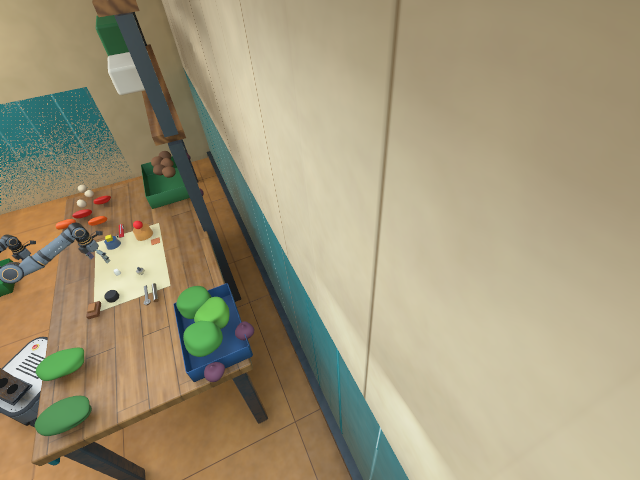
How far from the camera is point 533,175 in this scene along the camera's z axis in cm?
28.0

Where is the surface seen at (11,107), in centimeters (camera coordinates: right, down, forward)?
(-299.5, -128.6, 328.6)

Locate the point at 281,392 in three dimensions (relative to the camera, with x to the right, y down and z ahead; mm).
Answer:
(-255, 1008, 2238)

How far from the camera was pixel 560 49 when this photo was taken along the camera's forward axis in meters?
0.229

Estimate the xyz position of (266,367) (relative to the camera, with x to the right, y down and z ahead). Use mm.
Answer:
(-374, 891, 2366)

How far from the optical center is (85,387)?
151.8 centimetres

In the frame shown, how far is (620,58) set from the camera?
0.202 m

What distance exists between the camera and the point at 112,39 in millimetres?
2070

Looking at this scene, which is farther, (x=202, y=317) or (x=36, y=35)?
(x=36, y=35)

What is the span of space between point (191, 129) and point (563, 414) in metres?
4.476

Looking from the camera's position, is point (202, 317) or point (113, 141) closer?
point (202, 317)

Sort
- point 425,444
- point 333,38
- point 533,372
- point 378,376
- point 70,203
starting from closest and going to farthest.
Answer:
point 533,372, point 333,38, point 425,444, point 378,376, point 70,203

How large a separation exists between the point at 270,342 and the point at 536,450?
2250mm

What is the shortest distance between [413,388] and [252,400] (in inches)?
56.04

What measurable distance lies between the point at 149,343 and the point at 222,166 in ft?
6.991

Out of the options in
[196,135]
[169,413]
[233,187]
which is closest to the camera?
[169,413]

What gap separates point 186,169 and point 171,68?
243.1 cm

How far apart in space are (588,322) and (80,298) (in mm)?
2245

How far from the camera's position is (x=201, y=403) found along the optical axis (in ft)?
7.279

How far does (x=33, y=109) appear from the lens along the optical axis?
132.57 inches

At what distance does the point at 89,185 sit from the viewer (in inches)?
159.03

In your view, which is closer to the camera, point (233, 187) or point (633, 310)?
point (633, 310)

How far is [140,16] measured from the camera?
3271 mm
